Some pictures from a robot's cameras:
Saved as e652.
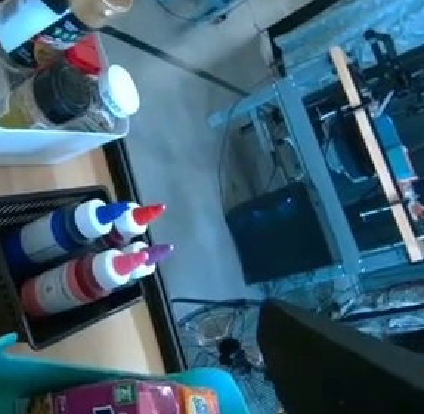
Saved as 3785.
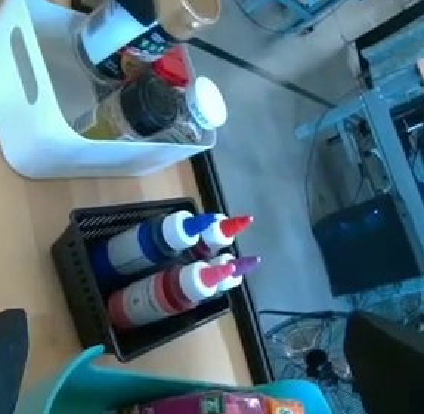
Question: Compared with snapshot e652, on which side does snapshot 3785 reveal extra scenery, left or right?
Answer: left

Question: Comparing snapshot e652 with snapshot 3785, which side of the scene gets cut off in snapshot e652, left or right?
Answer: left

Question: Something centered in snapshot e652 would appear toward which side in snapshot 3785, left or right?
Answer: right

